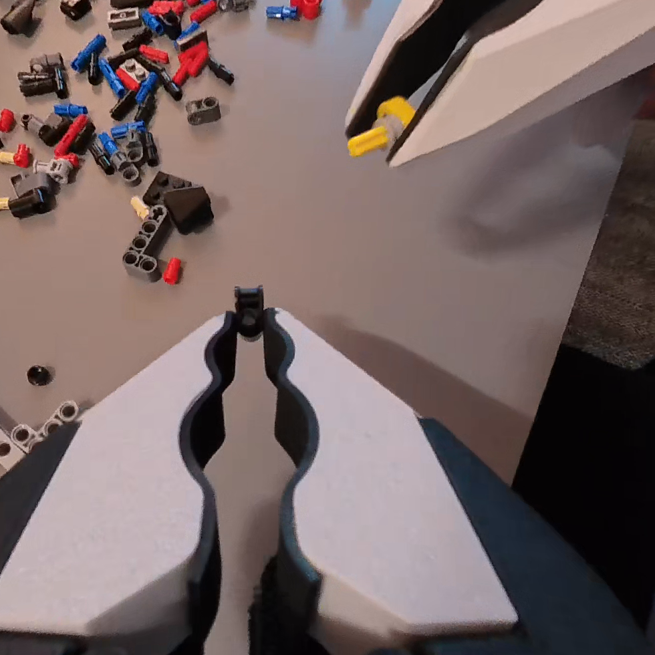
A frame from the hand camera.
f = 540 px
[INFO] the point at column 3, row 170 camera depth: 23 cm
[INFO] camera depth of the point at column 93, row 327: 20 cm
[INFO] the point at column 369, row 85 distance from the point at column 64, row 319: 14 cm
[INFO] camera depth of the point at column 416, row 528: 8 cm
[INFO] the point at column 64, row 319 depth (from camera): 20 cm
